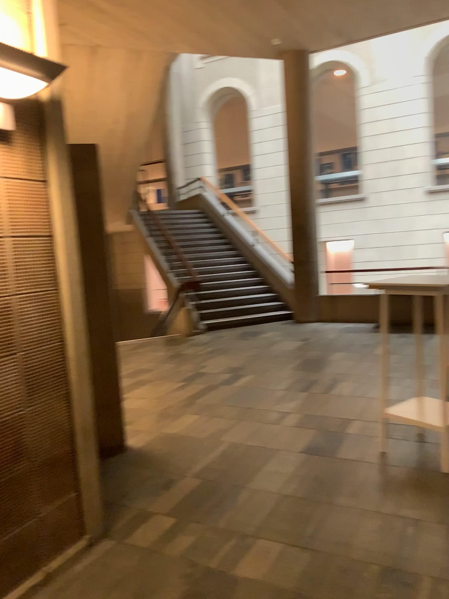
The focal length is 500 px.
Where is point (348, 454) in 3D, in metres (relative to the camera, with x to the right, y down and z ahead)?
(0.84, 1.07, 3.40)

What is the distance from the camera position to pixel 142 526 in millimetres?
2662

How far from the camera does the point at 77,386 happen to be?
96.3 inches

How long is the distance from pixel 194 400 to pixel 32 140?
314 cm

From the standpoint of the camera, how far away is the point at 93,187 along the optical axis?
3555mm

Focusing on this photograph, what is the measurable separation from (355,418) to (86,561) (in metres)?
2.40

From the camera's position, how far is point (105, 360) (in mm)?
3678

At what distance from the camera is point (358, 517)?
262 centimetres

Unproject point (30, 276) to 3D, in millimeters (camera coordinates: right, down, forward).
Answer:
(-880, -98, 2242)

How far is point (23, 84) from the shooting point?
6.40 feet

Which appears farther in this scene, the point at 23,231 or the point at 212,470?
the point at 212,470

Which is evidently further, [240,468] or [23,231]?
[240,468]

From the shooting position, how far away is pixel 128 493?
303 cm

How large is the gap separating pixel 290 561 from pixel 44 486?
1.18 m

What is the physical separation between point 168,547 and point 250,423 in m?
1.72

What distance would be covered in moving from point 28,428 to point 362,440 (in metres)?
2.39

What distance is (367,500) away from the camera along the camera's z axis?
2.78 metres

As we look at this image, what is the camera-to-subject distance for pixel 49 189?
2.33 meters

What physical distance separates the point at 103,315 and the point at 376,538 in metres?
2.29

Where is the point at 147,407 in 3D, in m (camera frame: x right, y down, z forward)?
(-0.74, 1.03, 4.70)
